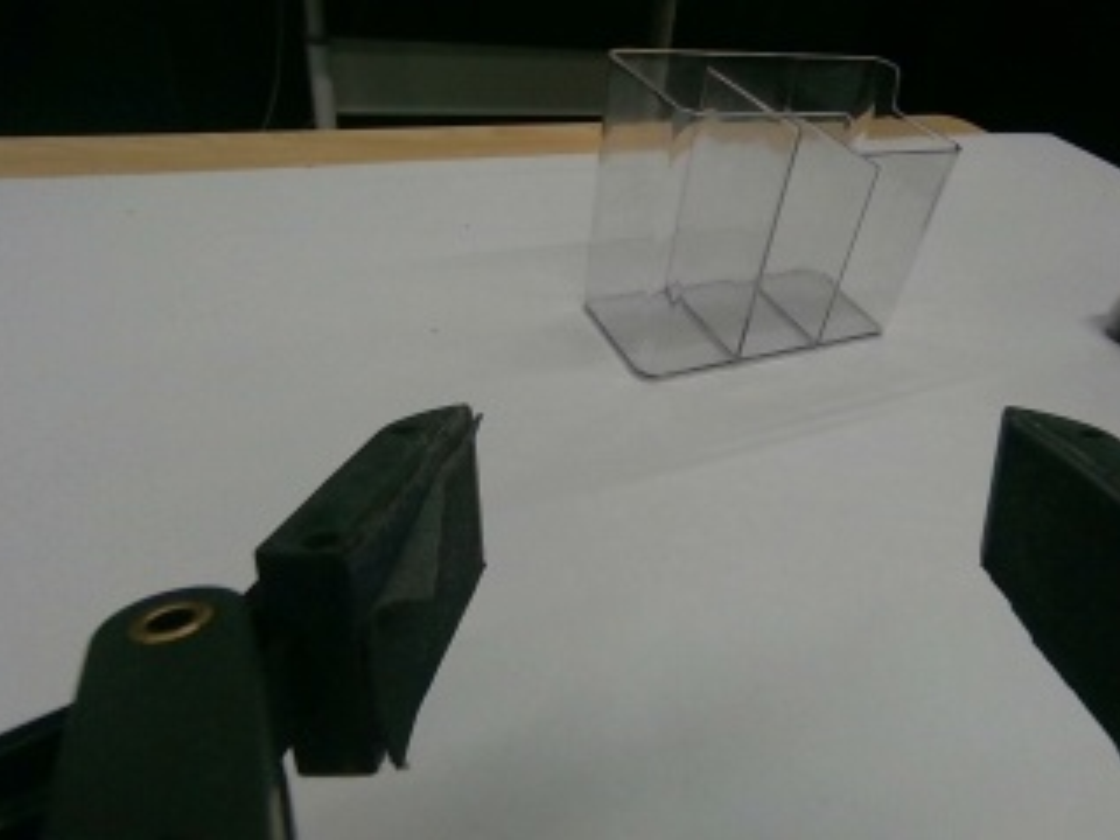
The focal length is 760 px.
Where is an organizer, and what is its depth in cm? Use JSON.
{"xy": [771, 173], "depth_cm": 25.1}
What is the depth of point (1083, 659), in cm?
8.1
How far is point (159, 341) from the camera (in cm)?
26.2
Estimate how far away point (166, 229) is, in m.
0.317
